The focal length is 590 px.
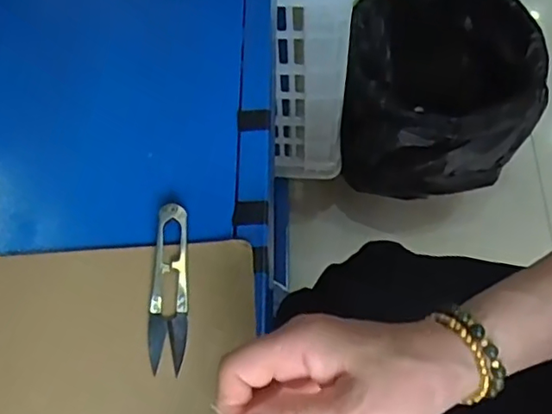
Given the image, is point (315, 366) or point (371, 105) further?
point (371, 105)

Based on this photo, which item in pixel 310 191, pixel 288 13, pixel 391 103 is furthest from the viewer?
pixel 310 191

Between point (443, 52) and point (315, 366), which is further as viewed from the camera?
point (443, 52)

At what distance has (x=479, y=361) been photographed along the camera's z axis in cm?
26.4

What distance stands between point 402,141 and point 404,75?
19.9cm

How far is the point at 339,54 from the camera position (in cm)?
71.3

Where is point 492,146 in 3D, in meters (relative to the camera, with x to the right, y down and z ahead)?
(0.317, -0.089, 0.861)

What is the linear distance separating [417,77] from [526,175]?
0.295 meters

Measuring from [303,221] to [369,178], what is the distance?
0.225 m

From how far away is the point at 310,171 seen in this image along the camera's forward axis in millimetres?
968

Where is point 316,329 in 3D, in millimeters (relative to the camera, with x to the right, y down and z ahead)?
(19, 57, 273)

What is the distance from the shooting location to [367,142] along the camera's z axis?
0.879m

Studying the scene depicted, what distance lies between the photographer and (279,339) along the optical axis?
0.272 metres

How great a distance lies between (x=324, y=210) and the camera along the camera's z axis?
1.103 m

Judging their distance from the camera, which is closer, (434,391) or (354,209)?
(434,391)

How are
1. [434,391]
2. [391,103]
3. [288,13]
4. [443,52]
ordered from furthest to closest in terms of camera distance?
1. [443,52]
2. [391,103]
3. [288,13]
4. [434,391]

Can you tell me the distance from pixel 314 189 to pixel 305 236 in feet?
0.344

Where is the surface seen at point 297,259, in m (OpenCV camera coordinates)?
(0.038, 0.091, 1.025)

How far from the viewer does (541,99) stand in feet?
2.703

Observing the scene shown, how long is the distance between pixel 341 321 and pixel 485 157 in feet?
2.252

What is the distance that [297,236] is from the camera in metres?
1.053

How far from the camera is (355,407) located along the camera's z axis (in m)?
0.250

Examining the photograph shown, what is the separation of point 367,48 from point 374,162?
178 mm
